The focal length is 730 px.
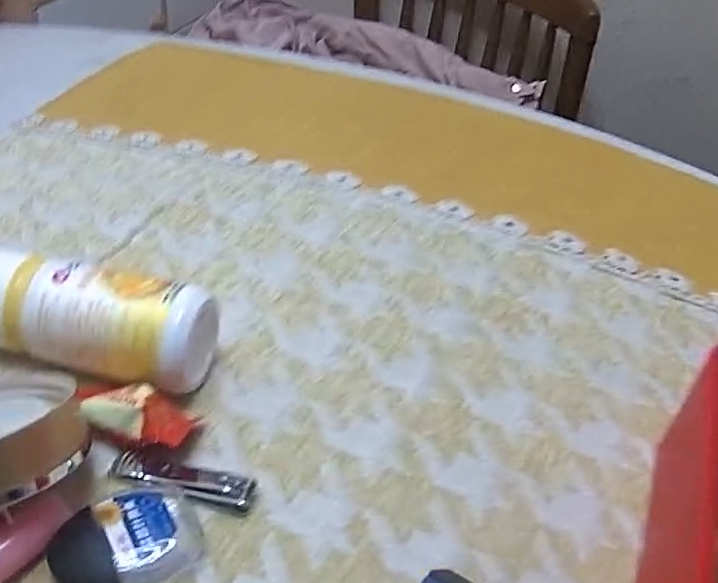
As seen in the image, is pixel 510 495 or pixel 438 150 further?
pixel 438 150

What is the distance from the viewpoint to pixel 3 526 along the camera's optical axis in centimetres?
21.5

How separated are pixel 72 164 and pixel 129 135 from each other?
0.166 ft

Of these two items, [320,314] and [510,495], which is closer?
[510,495]

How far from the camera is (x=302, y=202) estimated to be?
42.8 cm

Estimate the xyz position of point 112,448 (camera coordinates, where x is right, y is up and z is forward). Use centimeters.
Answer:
(-9.7, -6.1, 27.0)

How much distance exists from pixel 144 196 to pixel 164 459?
20.0 cm

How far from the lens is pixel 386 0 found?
120.3 centimetres

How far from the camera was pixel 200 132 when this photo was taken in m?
0.49

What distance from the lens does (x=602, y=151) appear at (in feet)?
1.75

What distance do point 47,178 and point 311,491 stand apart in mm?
288

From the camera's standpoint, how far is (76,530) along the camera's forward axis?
22.2 cm

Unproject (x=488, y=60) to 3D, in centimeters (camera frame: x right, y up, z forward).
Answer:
(22.3, 37.5, 113.3)

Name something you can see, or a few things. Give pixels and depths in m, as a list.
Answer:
- red rectangular tin box (678, 483): 0.250 m
- black oval pod (125, 543): 0.220 m

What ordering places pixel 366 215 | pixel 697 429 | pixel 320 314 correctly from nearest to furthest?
pixel 697 429, pixel 320 314, pixel 366 215

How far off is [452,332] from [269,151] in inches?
7.73

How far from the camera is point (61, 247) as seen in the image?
1.226 ft

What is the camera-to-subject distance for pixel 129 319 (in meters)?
0.27
